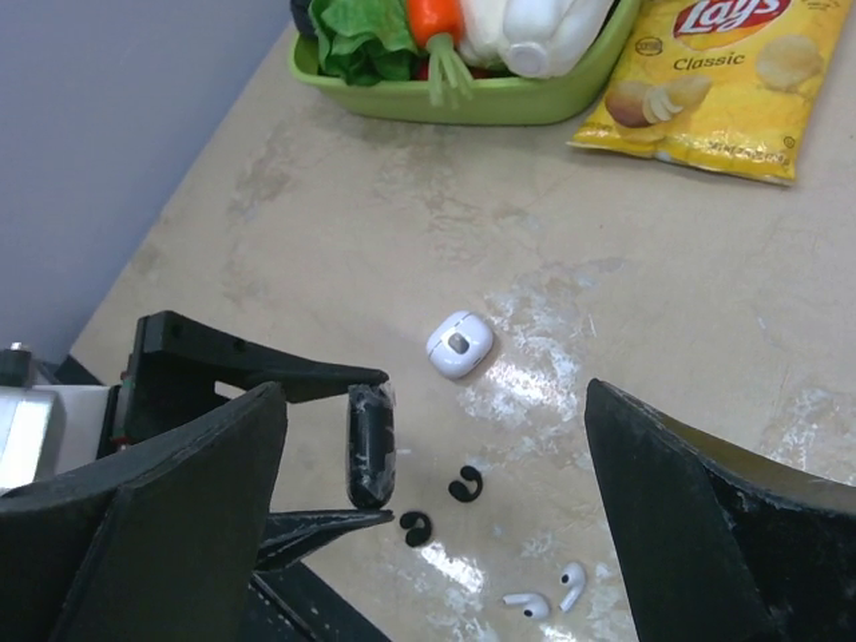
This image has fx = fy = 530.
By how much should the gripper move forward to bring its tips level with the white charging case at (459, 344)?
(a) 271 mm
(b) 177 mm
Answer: (b)
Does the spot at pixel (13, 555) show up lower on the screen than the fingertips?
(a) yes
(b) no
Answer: (a)
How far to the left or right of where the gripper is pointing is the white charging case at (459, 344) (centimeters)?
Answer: right 1.8 cm
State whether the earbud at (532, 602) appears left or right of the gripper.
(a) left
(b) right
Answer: (b)
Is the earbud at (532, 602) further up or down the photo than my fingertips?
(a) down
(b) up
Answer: (a)
